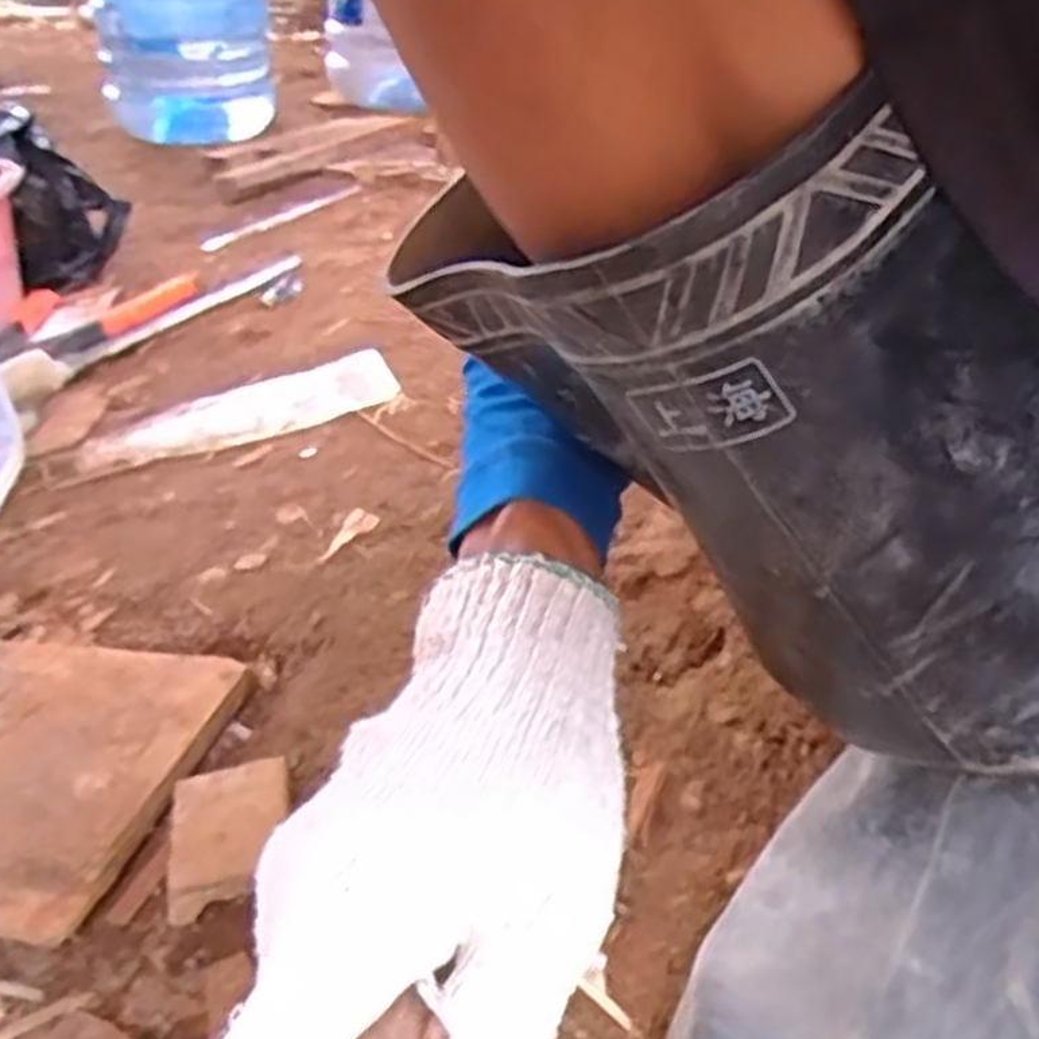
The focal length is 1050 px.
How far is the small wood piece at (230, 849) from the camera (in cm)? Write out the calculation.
Edges: (194, 775), (193, 921)
Real span ≈ 6.5 cm
Span in pixels = sqrt((194 - 193)^2 + (921 - 775)^2) = 146 px
Distance from the camera = focal length * real span / span in pixels = 1050 * 6.5 / 146 = 46.7 cm
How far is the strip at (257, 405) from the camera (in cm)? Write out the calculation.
Edges: (74, 467), (393, 372)
Real span ≈ 25.8 cm
Span in pixels = sqrt((393 - 74)^2 + (467 - 372)^2) = 333 px
Distance from the camera = focal length * real span / span in pixels = 1050 * 25.8 / 333 = 81.4 cm
